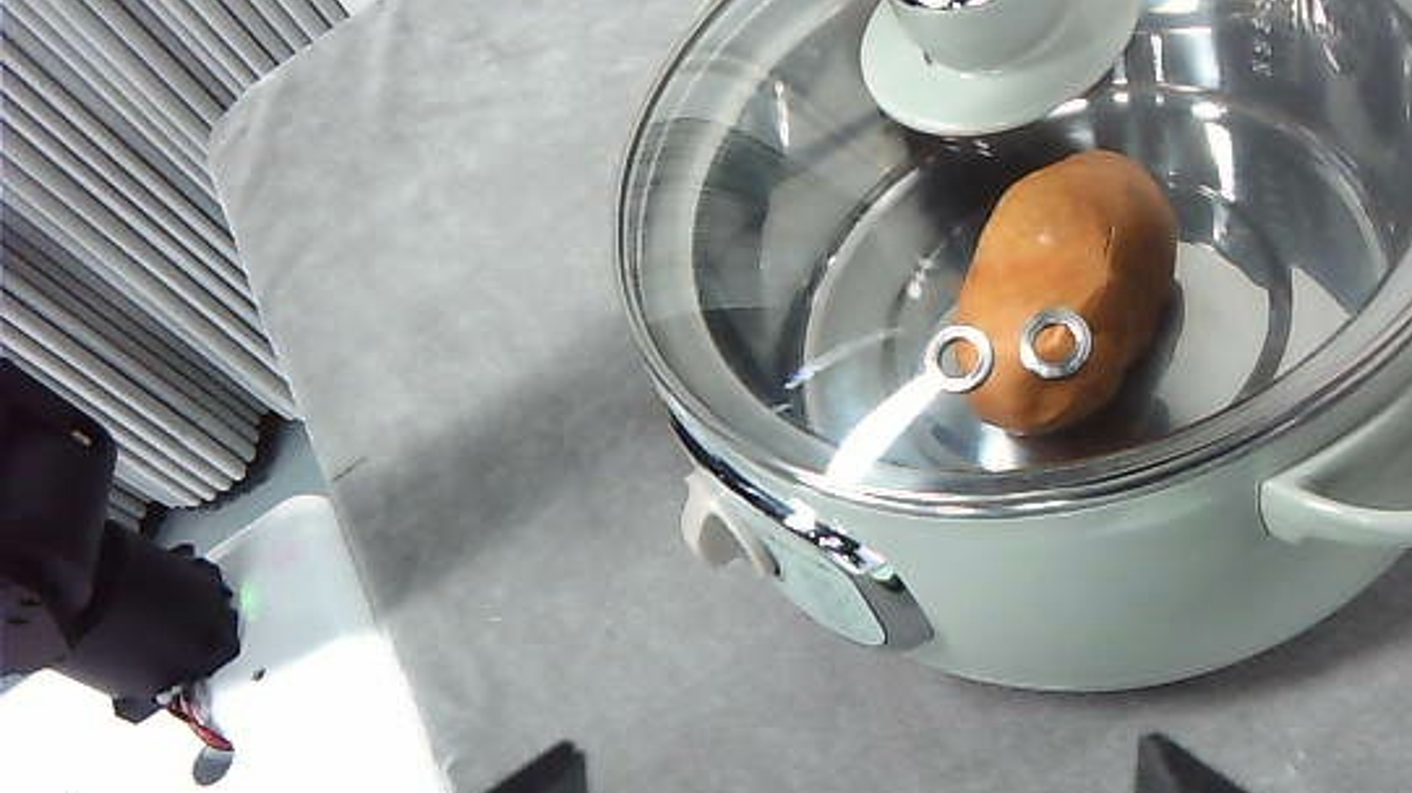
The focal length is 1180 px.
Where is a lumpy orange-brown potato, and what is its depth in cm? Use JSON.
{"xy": [1081, 236], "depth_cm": 33.7}
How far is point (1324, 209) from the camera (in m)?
0.371
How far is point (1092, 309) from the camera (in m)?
0.331
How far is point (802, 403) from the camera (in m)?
0.405
